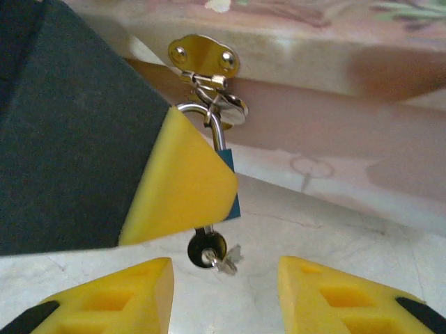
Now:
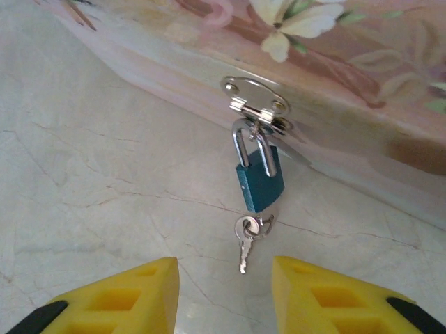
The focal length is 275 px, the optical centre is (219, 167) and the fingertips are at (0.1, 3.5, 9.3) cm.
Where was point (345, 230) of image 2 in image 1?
[325, 220]
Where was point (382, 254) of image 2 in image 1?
[355, 239]
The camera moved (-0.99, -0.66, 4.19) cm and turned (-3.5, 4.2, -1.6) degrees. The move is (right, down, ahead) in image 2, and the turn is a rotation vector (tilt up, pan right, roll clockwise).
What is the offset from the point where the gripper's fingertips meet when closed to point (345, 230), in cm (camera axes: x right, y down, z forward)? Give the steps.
Match in image 1: (325, 220)
Lens distortion: small
Corrected for the turn = (325, 220) rotated by (3.5, -4.2, 1.6) degrees = (300, 204)
Shift in x = 300 - 345 = -45 px
Pixels from centre = 300 - 219 = 81 px
Depth = (focal length * move right - pixels from centre * move ahead) / shift = (275 * (-0.99) - 81 * 4.19) / (-45) = (-272.25 - 339.39) / (-45) = -611.64 / (-45) = 13.6 cm
Right of the camera = (x - centre x) * depth / focal length = (345 - 219) * 13.6 / 275 = 6.2 cm
Down from the camera = (y - centre y) * depth / focal length = (230 - 167) * 13.6 / 275 = 3.1 cm
Offset = (right, down, depth) - fingertips = (6.2, 3.1, 13.6) - (0.1, 3.5, 9.3) = (6.1, -0.4, 4.3) cm
Between the fingers? no
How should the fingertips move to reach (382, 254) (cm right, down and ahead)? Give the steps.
Match in image 1: (355, 239)
Lens distortion: small
Corrected for the turn = (355, 239) rotated by (3.5, -4.2, 1.6) degrees = (327, 223)
Shift in x = 327 - 382 = -55 px
Pixels from centre = 327 - 219 = 108 px
Depth = (focal length * move right - pixels from centre * move ahead) / shift = (275 * (-0.99) - 108 * 4.19) / (-55) = (-272.25 - 452.52) / (-55) = -724.77 / (-55) = 13.2 cm
Right of the camera = (x - centre x) * depth / focal length = (382 - 219) * 13.2 / 275 = 7.8 cm
Down from the camera = (y - centre y) * depth / focal length = (254 - 167) * 13.2 / 275 = 4.2 cm
Offset = (right, down, depth) - fingertips = (7.8, 4.2, 13.2) - (0.1, 3.5, 9.3) = (7.7, 0.7, 3.9) cm
Between the fingers? no
